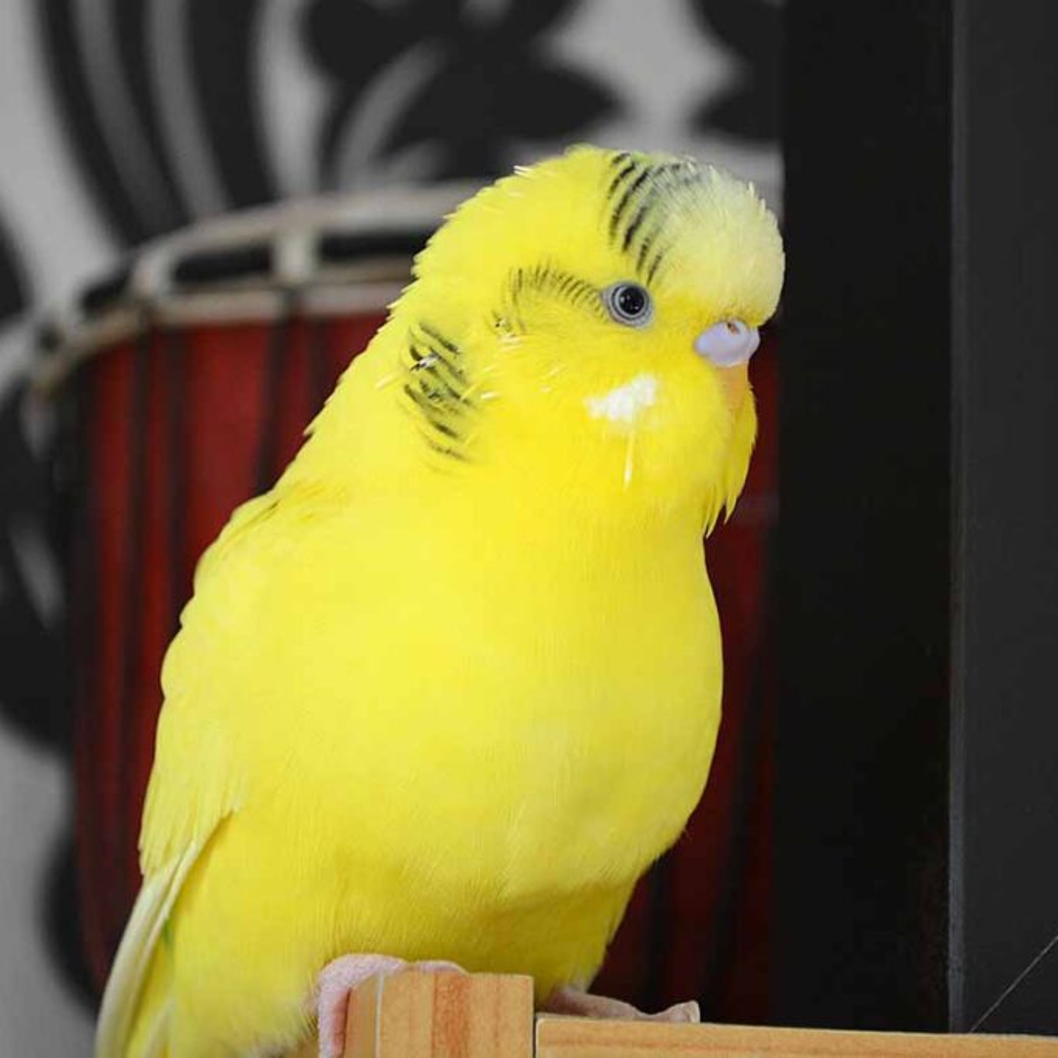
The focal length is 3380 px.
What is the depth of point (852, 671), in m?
0.572
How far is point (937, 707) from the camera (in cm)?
54.6
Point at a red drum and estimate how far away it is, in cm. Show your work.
Position in the image: (222, 436)
Endpoints: (70, 315), (761, 936)
Size in the image = sqrt((761 - 70)^2 + (936 - 315)^2) = 929 px
Actual size ≈ 20.0 cm
Depth = focal length * actual size / size in the image = 3380 * 20.0 / 929 = 72.8 cm
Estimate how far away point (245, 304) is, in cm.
71.8
